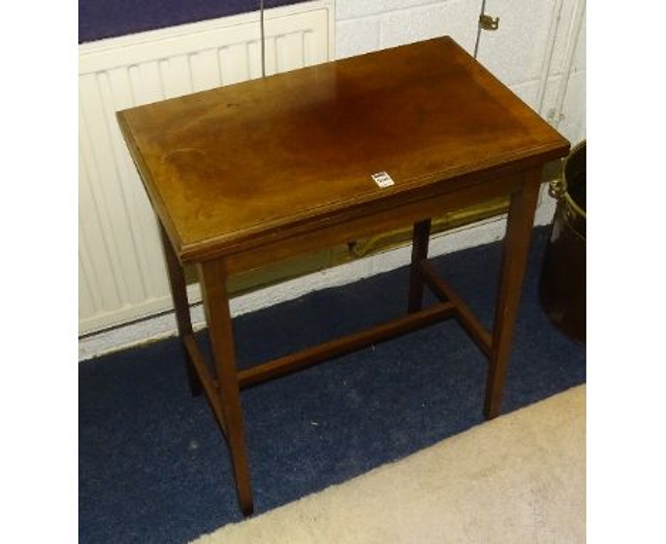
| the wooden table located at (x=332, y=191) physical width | 0.65 m |
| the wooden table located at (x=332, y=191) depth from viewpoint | 1.87 m |
